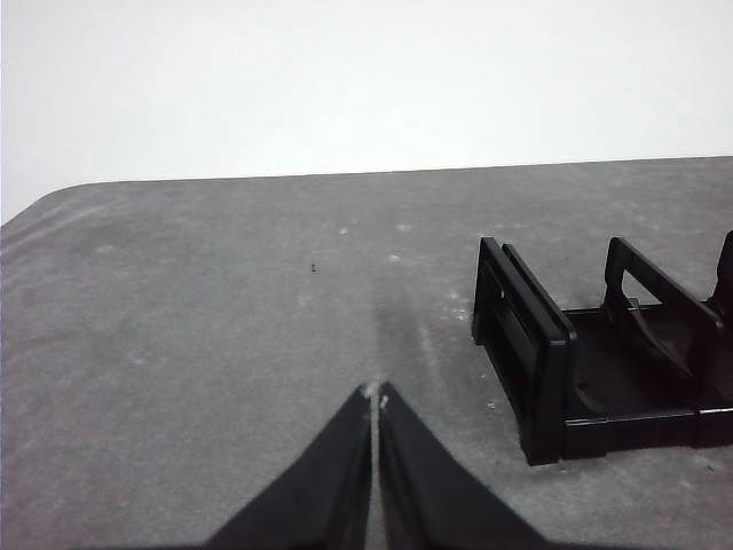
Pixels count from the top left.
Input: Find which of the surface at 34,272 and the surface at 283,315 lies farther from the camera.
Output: the surface at 34,272
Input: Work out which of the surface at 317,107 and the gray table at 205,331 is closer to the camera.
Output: the gray table at 205,331
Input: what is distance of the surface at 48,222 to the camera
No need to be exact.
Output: around 588 mm
